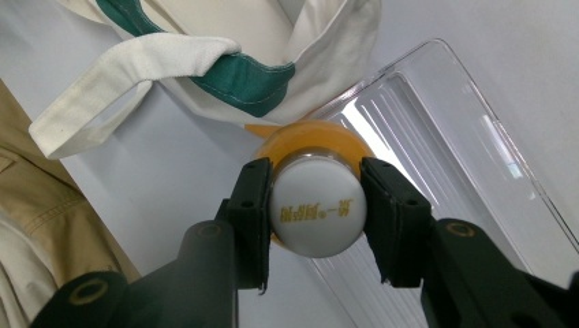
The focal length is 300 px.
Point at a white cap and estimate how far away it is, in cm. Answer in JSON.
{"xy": [318, 198], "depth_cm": 8.6}
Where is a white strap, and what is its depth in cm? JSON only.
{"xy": [157, 56], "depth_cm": 15.3}
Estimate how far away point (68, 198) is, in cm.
39.0
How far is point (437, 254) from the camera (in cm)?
6.7
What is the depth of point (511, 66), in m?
0.268
